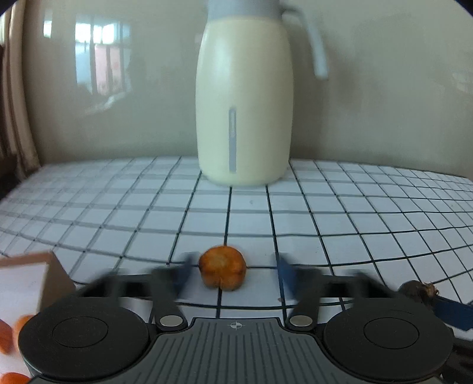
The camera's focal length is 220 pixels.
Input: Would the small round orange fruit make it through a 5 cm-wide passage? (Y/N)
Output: Y
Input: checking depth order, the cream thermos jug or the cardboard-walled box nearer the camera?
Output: The cardboard-walled box is nearer.
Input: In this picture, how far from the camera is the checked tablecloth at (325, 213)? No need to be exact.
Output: 24 cm or so.
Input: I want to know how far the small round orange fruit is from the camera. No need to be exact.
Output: It's about 15 cm away.
